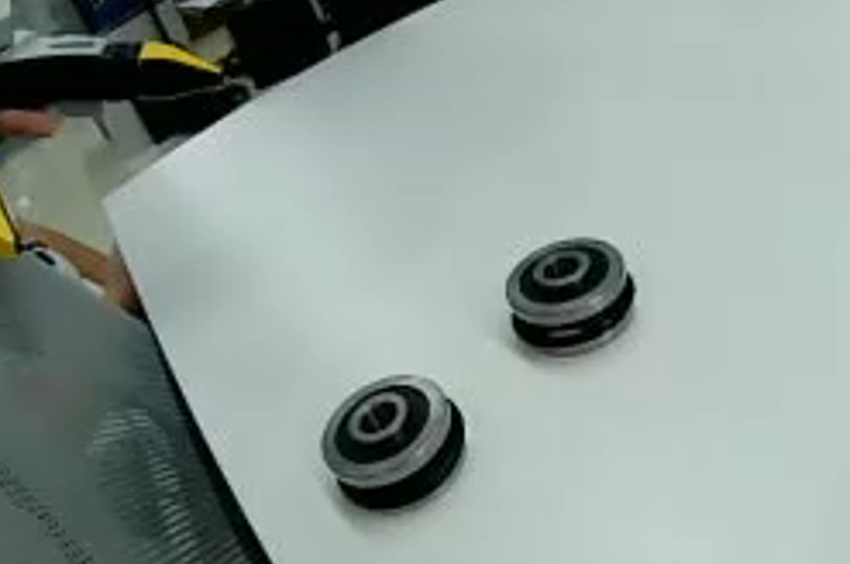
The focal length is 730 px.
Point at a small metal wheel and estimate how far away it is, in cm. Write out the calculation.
Location: (394, 441)
Edge pixels: (335, 477), (453, 407)
Span in the image = sqrt((453 - 335)**2 + (477 - 407)**2) = 137 px
Actual span ~ 5.0 cm
Depth = focal length * actual span / span in the image = 730 * 5.0 / 137 = 26.6 cm
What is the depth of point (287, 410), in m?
0.318
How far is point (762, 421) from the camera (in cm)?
23.7
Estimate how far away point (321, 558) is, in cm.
24.4
